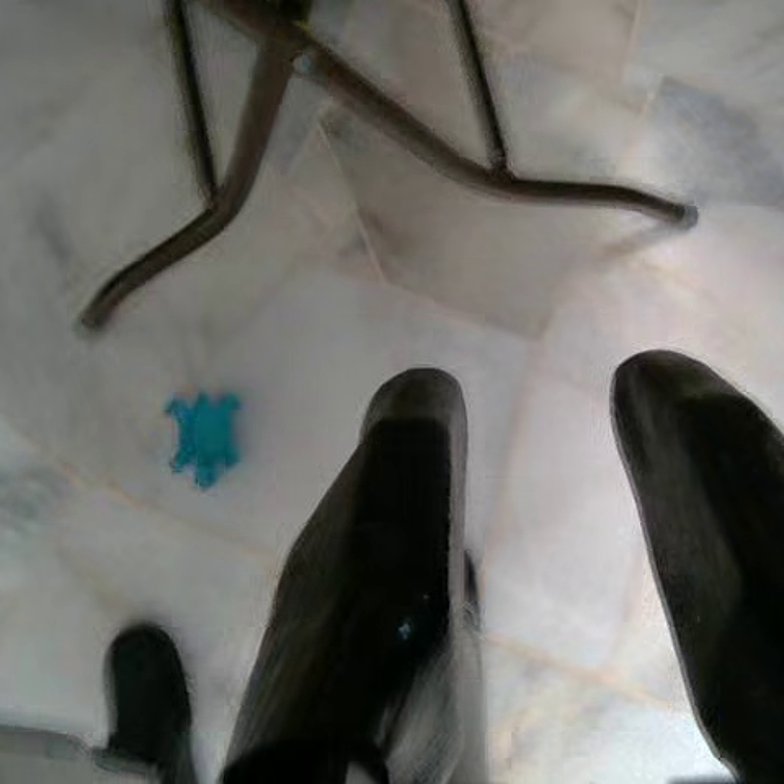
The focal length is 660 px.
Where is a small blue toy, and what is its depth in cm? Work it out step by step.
Location: (208, 448)
Endpoints: (202, 394), (202, 487)
Size in pixels = 487 − 394 = 93 px
Real size ≈ 9.1 cm
Depth = focal length × real size / size in pixels = 660 × 9.1 / 93 = 64.6 cm
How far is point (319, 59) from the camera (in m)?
0.362
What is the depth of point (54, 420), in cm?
66.0
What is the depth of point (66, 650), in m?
0.624
